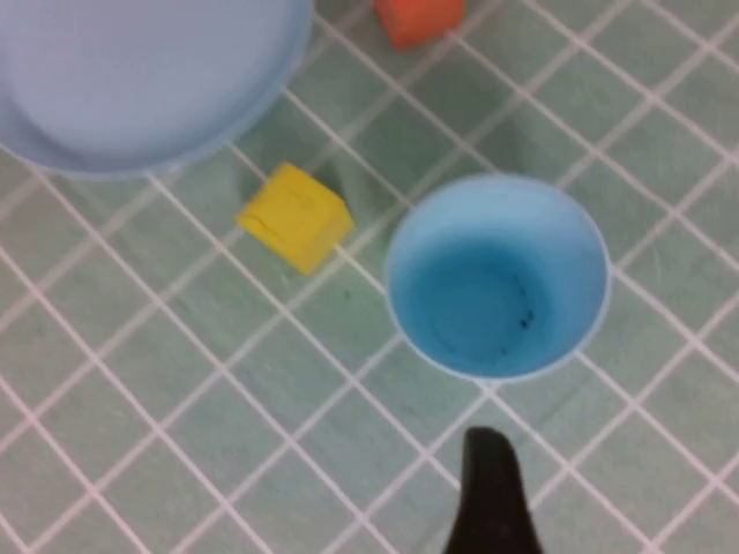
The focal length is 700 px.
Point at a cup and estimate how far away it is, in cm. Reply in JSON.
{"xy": [497, 278], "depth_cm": 32.4}
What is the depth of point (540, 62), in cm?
35.2
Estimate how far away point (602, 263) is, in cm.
24.3
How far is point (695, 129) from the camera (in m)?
0.337
